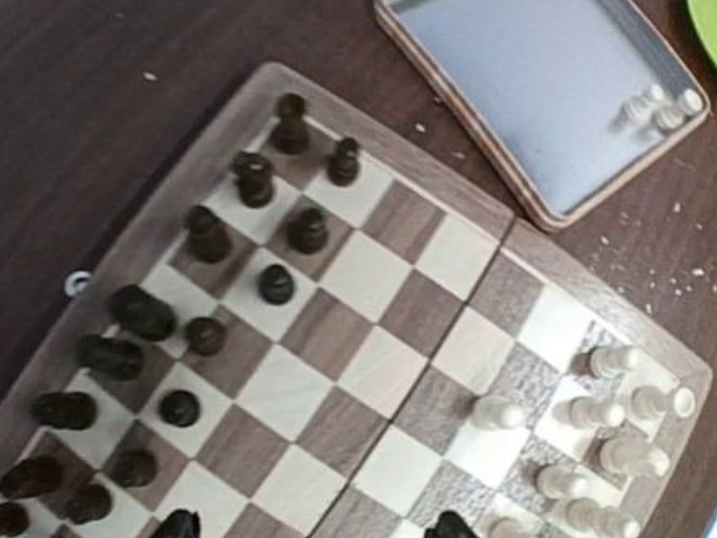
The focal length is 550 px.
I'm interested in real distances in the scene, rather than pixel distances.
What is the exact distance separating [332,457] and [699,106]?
0.29 metres

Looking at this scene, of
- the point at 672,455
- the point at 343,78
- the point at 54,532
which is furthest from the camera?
the point at 343,78

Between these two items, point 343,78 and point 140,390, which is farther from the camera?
point 343,78

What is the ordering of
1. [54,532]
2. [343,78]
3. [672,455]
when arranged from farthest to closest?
[343,78], [672,455], [54,532]

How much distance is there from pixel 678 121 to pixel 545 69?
0.306 ft

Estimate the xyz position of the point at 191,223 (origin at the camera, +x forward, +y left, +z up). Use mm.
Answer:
(198, 62, 17)

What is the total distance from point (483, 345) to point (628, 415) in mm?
85

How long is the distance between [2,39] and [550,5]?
35.3 cm

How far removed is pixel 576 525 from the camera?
0.22 metres

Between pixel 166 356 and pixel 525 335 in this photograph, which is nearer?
pixel 166 356

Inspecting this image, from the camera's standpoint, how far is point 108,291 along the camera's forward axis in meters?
0.22

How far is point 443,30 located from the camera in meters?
0.30

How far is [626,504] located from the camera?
0.23 m

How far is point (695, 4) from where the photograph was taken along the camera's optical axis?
1.072ft

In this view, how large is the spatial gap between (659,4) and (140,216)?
15.17 inches

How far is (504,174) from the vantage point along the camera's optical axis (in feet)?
0.91

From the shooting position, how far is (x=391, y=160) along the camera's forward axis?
0.25 m

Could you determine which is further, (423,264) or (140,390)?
(423,264)

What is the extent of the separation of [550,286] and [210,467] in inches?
6.74

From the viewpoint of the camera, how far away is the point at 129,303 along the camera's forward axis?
0.581 feet

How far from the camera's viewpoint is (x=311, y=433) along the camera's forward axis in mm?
220

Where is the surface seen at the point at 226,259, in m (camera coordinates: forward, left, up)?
(0.232, 0.057, 0.004)

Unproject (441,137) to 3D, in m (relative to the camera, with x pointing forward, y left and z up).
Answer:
(0.286, -0.045, 0.070)
